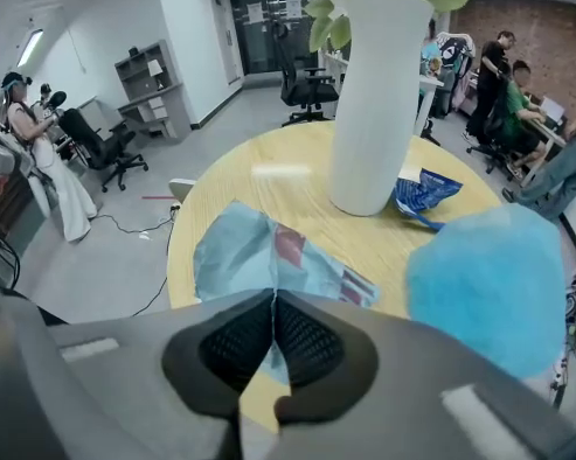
In this photo, of the spot at pixel (237, 301) and the crinkled pale-blue wrapper at (242, 256), the one closer to the camera is the spot at pixel (237, 301).
The z-distance from the camera to the spot at pixel (236, 92) is 10.0 feet.
Measured from the camera, the spot at pixel (368, 214) is 0.8 feet away.
Between the crinkled pale-blue wrapper at (242, 256) and the spot at pixel (192, 62), the distance is 9.8 feet.
Judging by eye, the spot at pixel (278, 71) is 10.6 feet from the camera.
